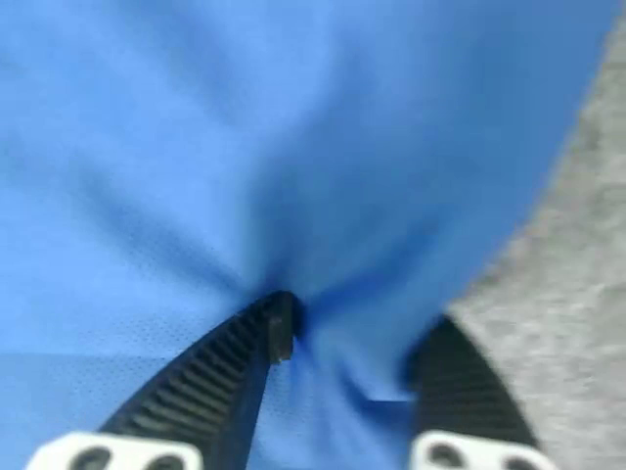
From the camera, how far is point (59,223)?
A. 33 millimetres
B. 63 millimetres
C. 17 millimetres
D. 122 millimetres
D. 122 millimetres
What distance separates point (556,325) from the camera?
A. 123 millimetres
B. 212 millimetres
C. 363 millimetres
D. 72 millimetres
A. 123 millimetres
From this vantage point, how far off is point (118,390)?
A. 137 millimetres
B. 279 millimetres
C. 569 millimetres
A. 137 millimetres
